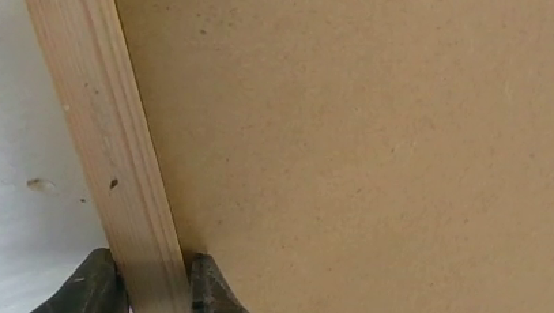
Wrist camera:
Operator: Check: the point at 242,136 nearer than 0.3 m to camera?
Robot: Yes
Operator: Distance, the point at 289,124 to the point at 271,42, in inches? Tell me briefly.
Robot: distance from the point at 289,124 to the point at 271,42 is roughly 0.8 in
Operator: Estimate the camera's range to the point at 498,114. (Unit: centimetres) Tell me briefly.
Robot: The camera is separated from the point at 498,114 by 17.0 cm.
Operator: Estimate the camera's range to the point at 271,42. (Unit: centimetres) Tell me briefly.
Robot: The estimated depth of the point at 271,42 from the camera is 13.8 cm.
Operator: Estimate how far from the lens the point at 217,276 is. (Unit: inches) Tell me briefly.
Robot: The point at 217,276 sits 5.1 in from the camera.
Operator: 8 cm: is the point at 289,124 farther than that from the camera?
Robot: Yes
